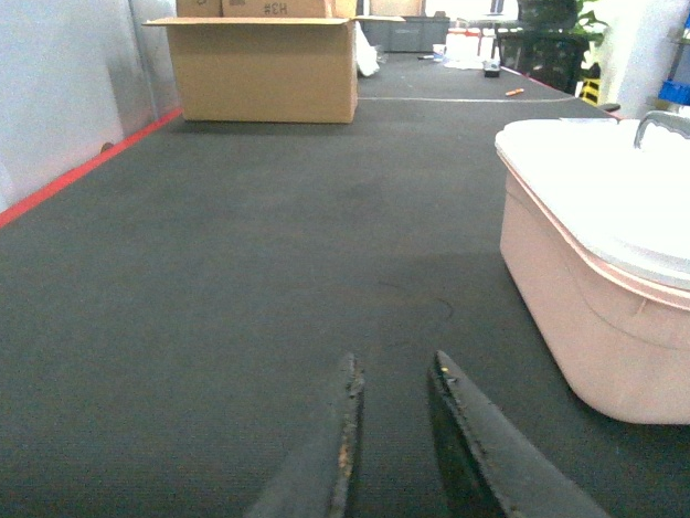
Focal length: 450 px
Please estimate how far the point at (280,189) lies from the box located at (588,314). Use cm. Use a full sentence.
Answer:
The vector from the point at (280,189) to the box located at (588,314) has a length of 57.1 centimetres.
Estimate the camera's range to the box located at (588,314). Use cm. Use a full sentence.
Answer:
The estimated depth of the box located at (588,314) from the camera is 31.3 centimetres.
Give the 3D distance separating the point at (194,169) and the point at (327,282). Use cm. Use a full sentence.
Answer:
As the crow flies, the point at (194,169) to the point at (327,282) is 49.2 centimetres.
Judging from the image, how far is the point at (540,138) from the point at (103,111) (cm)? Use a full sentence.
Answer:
The 3D distance between the point at (540,138) and the point at (103,111) comes to 95.0 centimetres.
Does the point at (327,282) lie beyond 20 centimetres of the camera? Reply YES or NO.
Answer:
YES
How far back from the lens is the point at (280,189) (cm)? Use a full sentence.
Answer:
The distance from the camera to the point at (280,189) is 78.1 centimetres.
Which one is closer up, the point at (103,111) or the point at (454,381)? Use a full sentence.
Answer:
When the point at (103,111) and the point at (454,381) are compared by distance to the camera, the closer is the point at (454,381).
